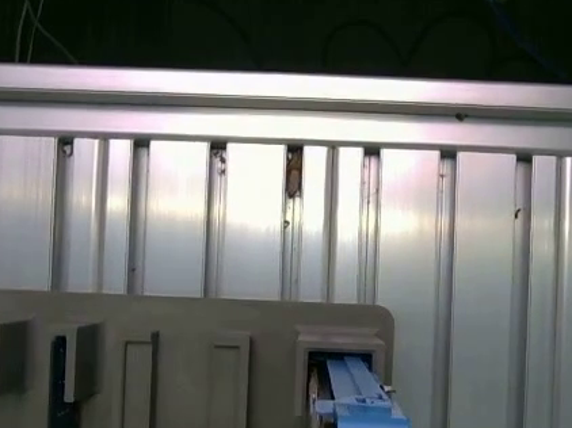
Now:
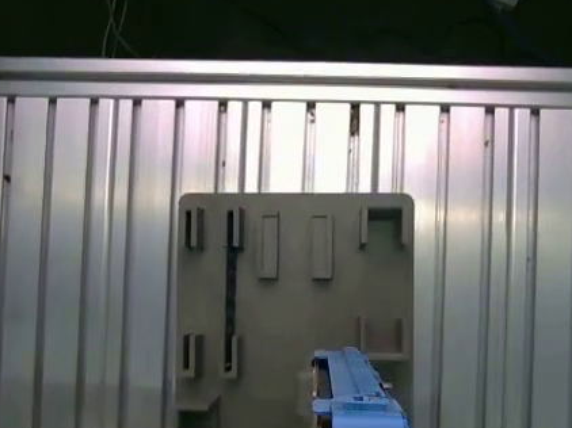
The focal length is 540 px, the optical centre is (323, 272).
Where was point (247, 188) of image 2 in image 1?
[108, 283]
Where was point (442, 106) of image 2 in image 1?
[443, 150]
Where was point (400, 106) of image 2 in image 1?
[372, 150]
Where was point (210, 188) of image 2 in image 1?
[44, 282]
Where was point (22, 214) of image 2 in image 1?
out of view
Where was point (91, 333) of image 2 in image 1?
out of view
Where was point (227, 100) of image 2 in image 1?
[72, 136]
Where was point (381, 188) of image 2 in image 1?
[338, 291]
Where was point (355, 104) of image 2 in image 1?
[295, 146]
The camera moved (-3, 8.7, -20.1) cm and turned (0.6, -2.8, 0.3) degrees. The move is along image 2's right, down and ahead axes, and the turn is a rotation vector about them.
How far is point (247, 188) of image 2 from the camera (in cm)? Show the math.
In image 1: (108, 283)
Lens distortion: small
Without the rotation = (108, 283) rotated by (-0.6, 2.8, -0.3) degrees = (138, 289)
Disparity in x = 138 - 247 = -109 px
Pixels from centre = 138 - 323 = -185 px
Depth = (focal length · move right - pixels from centre · move ahead) / disparity = (540 · (-3) - (-185) · (-20.1)) / (-109) = (-1620 - 3718.5) / (-109) = -5338.5 / (-109) = 49.0 cm
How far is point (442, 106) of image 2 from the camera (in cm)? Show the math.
In image 1: (443, 150)
Lens distortion: small
Without the rotation = (443, 150) rotated by (-0.6, 2.8, -0.3) degrees = (470, 154)
Disparity in y = 154 - 106 = 48 px
Pixels from centre = 154 - 272 = -118 px
Depth = (focal length · move down - pixels from centre · move ahead) / disparity = (540 · 8.7 - (-118) · (-20.1)) / 48 = (4698 - 2371.8) / 48 = 2326.2 / 48 = 48.5 cm
